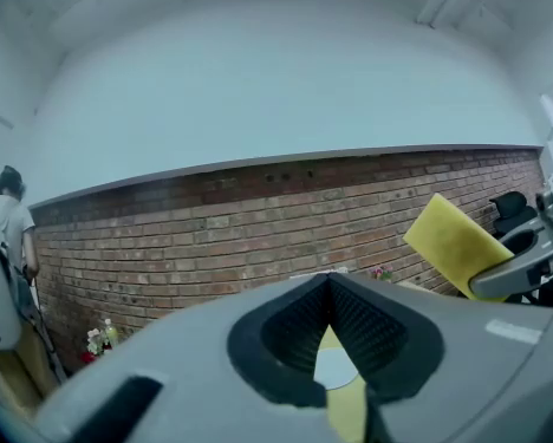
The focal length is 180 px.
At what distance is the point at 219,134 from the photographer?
713 millimetres

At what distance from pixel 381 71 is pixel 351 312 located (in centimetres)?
118.6

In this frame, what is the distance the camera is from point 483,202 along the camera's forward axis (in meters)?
0.713

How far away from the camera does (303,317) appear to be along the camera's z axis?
0.090 metres

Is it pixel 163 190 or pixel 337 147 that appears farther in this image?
pixel 163 190

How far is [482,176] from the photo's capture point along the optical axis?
717 mm

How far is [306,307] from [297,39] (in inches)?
49.33

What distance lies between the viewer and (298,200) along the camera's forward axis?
815 mm

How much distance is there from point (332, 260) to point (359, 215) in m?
0.251

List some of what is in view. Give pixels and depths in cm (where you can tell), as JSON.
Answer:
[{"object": "plate", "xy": [334, 369]}, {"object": "sponge", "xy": [456, 240], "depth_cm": 13.0}]

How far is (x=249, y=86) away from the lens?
0.715 meters

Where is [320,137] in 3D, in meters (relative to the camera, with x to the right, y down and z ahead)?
(0.177, -0.353, 0.678)

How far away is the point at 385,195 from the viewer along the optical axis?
78.2 cm

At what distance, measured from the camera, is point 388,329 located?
6.2 centimetres

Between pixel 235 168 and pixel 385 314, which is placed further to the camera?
pixel 235 168

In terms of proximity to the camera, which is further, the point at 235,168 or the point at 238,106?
the point at 235,168

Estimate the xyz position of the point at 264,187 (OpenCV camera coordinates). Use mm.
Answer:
(-60, -157, 830)

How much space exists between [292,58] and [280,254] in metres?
1.004
